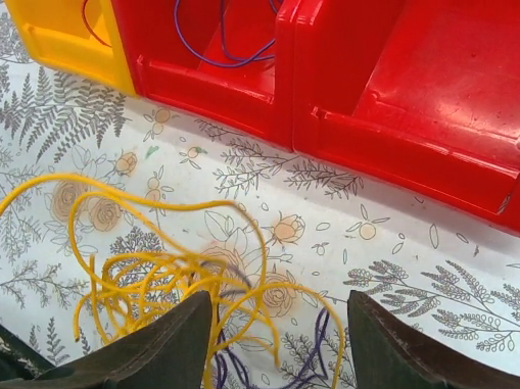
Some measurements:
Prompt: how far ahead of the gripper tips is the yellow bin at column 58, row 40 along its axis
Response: Roughly 8.1 inches

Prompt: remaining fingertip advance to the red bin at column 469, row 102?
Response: Roughly 4.6 inches

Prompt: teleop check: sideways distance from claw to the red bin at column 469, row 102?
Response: Right: 4.0 inches

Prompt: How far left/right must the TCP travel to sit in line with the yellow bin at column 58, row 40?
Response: Left: 6.1 inches

